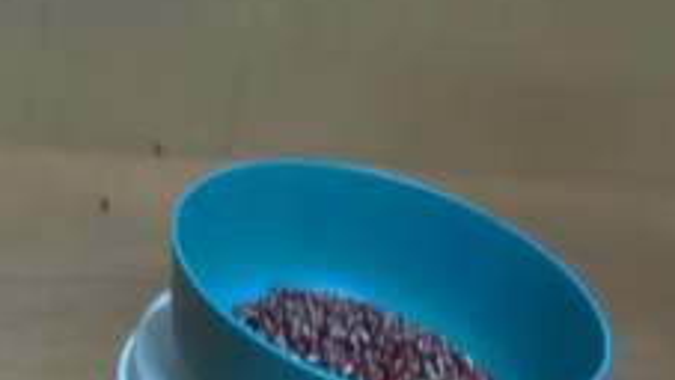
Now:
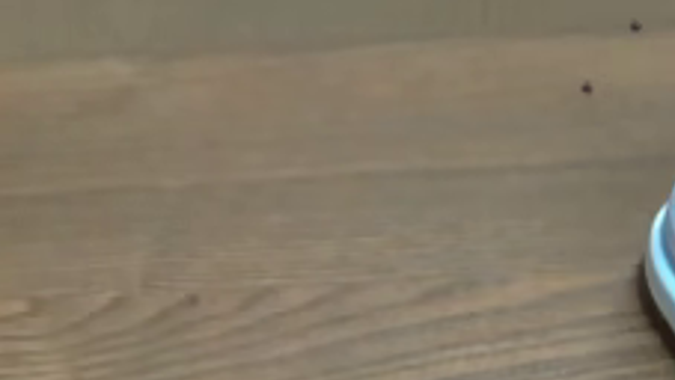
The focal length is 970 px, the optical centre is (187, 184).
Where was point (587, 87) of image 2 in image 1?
[104, 204]
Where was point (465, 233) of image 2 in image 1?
out of view
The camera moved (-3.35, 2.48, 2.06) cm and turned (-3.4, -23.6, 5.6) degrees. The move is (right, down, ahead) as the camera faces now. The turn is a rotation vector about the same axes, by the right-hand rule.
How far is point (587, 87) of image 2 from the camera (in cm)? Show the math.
Match in image 1: (104, 204)
Lens distortion: small
Corrected for the turn = (104, 204) rotated by (3.4, 23.6, -5.6) degrees = (515, 133)
Parallax in x = 515 − 587 = -72 px
Pixels from centre = 515 − 187 = 328 px
Depth = (focal length × move right − pixels from centre × move ahead) ÷ parallax = (970 × (-3.35) − 328 × 2.06) ÷ (-72) = (-3249.5 − 675.68) ÷ (-72) = -3925.18 ÷ (-72) = 54.5 cm
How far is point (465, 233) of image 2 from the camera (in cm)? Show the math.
Match in image 1: out of view, so can't triangulate
Depth ≈ 42.5 cm
